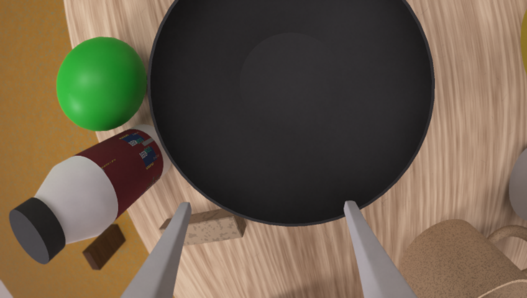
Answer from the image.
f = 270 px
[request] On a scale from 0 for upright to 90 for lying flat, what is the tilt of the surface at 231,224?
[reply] About 89°
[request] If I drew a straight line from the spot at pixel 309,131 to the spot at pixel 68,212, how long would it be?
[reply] About 150 mm
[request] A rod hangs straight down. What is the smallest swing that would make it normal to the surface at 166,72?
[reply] About 65°
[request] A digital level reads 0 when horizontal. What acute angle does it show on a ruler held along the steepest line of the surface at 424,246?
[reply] About 84°
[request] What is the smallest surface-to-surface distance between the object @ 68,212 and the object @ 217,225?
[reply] About 37 mm
